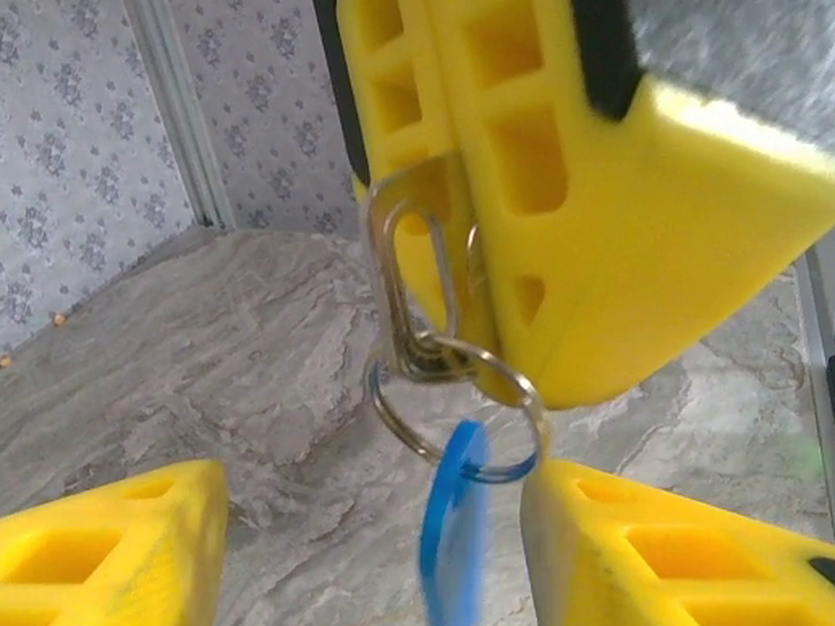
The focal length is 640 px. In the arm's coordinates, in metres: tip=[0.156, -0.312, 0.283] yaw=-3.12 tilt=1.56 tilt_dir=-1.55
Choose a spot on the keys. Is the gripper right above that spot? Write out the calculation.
Keys: pixel (452, 537)
Spot straight below the gripper: below the image
Offset right in the image ≈ 0.011 m
Offset up in the image ≈ -0.009 m, ignoring height (the point only appears above the landing spot because of the viewpoint)
Image right, in the arm's axes = (cos(yaw), sin(yaw)) = (cos(-3.12), sin(-3.12)) = (-1.000, -0.022)
Image up, in the arm's axes = (-sin(yaw), cos(yaw)) = (0.022, -1.000)
Move = offset right * image right + offset up * image up = 0.011 * (-1.000, -0.022) + (-0.009) * (0.022, -1.000) = (-0.011, 0.009) m
Target = tip + move = (0.156, -0.312) + (-0.011, 0.009) = (0.145, -0.303) m
Length of the move = sqrt((-0.011)^2 + 0.009^2) = 0.014 m
Lined up (within 0.02 m)? 0.014 < 0.02, so yes
